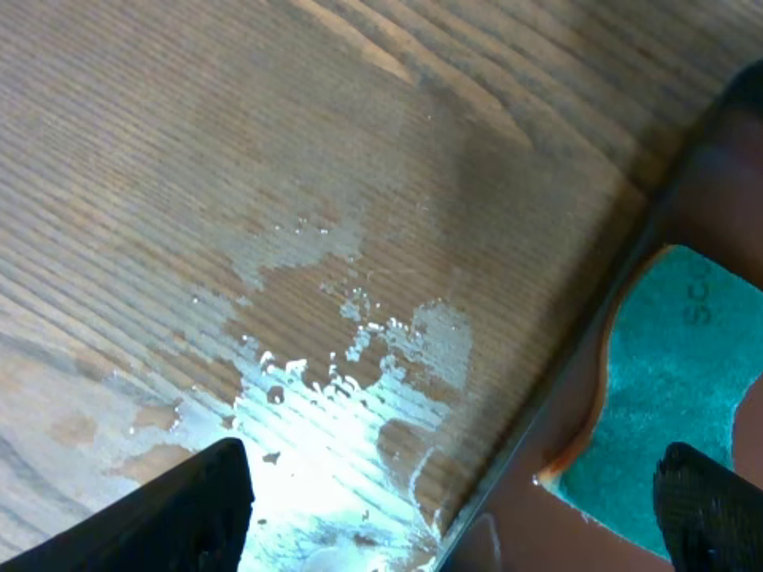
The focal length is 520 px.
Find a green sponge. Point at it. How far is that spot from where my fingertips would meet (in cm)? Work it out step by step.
Where the fingertips would meet: pixel (449, 469), depth ~ 9.5 cm
Green sponge: pixel (701, 332), depth ~ 20.6 cm
Forward = object depth - fingertip depth = 20.6 - 9.5 = 11.1 cm
Right of the fingertips ~ 10.0 cm
Down from the fingertips ~ -1.5 cm
Straight-line distance = sqrt(forward**2 + right**2 + down**2) = sqrt(11.1**2 + 10.0**2 + (-1.5)**2) = 15.0 cm
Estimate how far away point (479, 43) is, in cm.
23.4
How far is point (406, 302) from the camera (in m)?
0.237
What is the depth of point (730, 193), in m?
0.236
